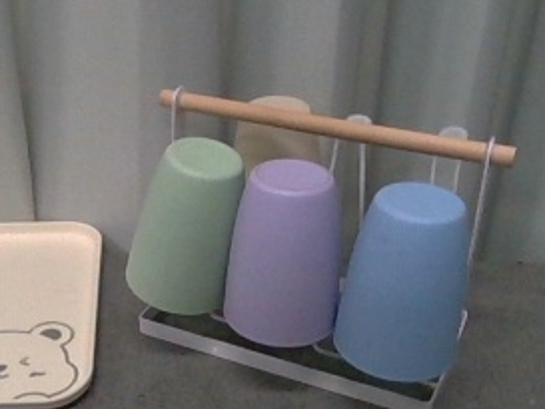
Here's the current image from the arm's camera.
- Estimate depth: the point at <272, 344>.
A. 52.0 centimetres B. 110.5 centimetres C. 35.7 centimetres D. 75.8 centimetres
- A
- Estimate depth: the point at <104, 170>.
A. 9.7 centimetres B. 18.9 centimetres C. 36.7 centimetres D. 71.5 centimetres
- D
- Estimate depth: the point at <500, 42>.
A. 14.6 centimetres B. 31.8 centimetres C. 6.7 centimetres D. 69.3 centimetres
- D
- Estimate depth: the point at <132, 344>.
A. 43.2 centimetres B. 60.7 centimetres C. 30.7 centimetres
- B
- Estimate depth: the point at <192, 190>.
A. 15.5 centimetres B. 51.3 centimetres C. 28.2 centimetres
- B
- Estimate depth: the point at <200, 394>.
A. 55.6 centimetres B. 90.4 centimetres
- A
